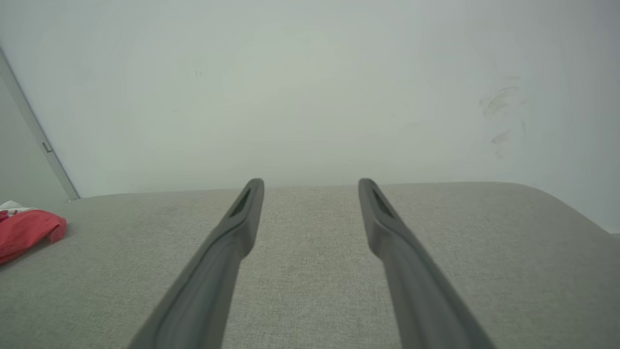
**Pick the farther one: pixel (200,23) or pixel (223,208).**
Pixel (200,23) is further.

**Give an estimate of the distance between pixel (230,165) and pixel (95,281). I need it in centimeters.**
I get 45.5 cm.

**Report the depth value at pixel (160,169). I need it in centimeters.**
Somewhere near 77.1 cm.

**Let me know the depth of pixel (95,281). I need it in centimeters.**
Roughly 29.7 cm.

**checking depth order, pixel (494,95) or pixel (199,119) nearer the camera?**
It looks like pixel (494,95) is nearer.

